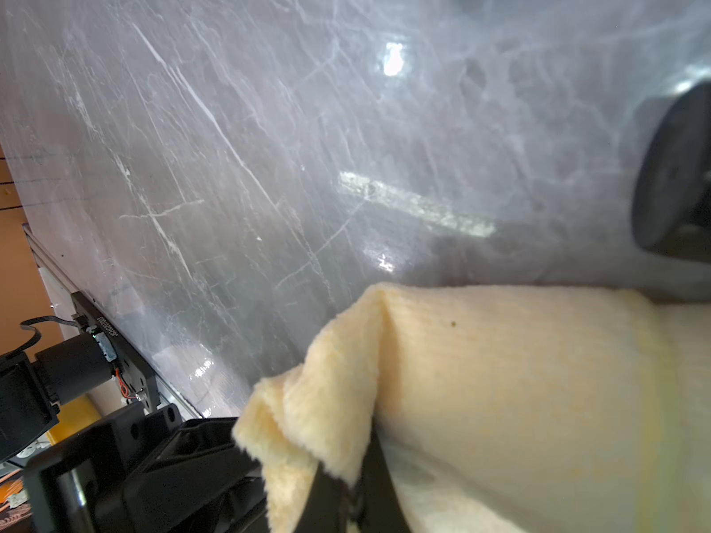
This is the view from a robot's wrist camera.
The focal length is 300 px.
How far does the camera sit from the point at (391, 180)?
101 mm
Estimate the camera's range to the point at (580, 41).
65 mm
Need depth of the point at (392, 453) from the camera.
83 mm
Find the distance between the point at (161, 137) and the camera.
172 mm
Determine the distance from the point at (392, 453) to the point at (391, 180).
77 mm
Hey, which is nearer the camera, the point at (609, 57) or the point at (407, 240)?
the point at (609, 57)
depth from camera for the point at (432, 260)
102 mm
